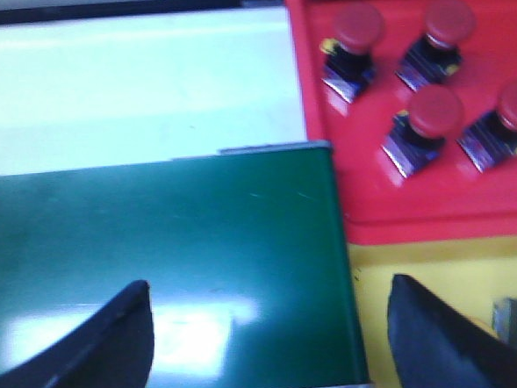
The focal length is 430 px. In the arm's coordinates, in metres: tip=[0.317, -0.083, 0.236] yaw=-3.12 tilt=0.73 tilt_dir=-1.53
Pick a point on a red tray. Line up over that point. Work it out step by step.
Red tray: at (451, 200)
Where the gripper would land: (284, 338)
Gap right in the picture ~ 0.140 m
Gap up in the picture ~ 0.108 m
Picture right, in the arm's axes = (cos(yaw), sin(yaw)) = (cos(-3.12), sin(-3.12)) = (-1.000, -0.022)
Picture up, in the arm's axes = (-sin(yaw), cos(yaw)) = (0.022, -1.000)
Move = gap right * picture right + gap up * picture up = 0.140 * (-1.000, -0.022) + 0.108 * (0.022, -1.000) = (-0.138, -0.111) m
New position = tip + move = (0.317, -0.083) + (-0.138, -0.111) = (0.179, -0.194) m
Length of the move = sqrt((-0.138)**2 + (-0.111)**2) = 0.177 m
Lined up to begin with (within 0.02 m)? 0.177 >= 0.02, so no
